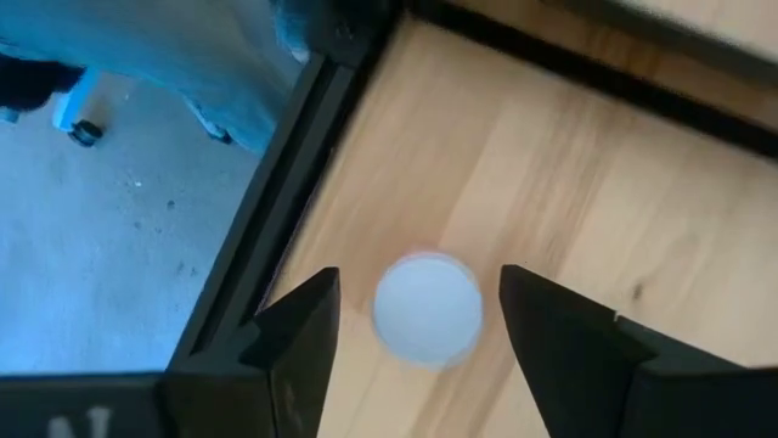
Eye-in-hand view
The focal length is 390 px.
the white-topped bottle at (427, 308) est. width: 1 inch
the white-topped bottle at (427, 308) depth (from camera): 4 inches
